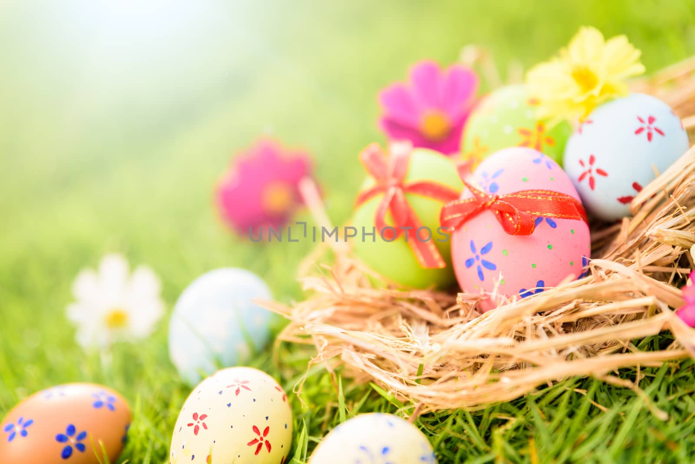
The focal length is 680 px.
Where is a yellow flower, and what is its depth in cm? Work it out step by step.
Position in the image: (583, 74)
Opposite edges: (538, 99), (634, 48)
Apparent span = √((634 − 538)² + (99 − 48)²) = 109 px
True span ≈ 4.1 cm
Depth = focal length × true span / apparent span = 680 × 4.1 / 109 = 25.6 cm
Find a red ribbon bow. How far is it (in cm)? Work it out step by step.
Position in the image: (514, 208)
Opposite edges: (441, 210), (583, 207)
Apparent span = √((583 − 441)² + (210 − 207)²) = 142 px
True span ≈ 4.8 cm
Depth = focal length × true span / apparent span = 680 × 4.8 / 142 = 23.0 cm
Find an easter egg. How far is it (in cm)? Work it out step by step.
Position in the image: (517, 253)
Opposite edges: (494, 307), (536, 151)
Apparent span = √((536 − 494)² + (307 − 151)²) = 162 px
True span ≈ 5.6 cm
Depth = focal length × true span / apparent span = 680 × 5.6 / 162 = 23.5 cm
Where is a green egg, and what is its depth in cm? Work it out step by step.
Position in the image: (428, 214)
Opposite edges: (393, 280), (432, 150)
Apparent span = √((432 − 393)² + (280 − 150)²) = 136 px
True span ≈ 5.4 cm
Depth = focal length × true span / apparent span = 680 × 5.4 / 136 = 27.0 cm
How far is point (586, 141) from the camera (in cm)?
25.0
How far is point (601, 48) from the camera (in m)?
0.250
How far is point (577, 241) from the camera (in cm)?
23.3
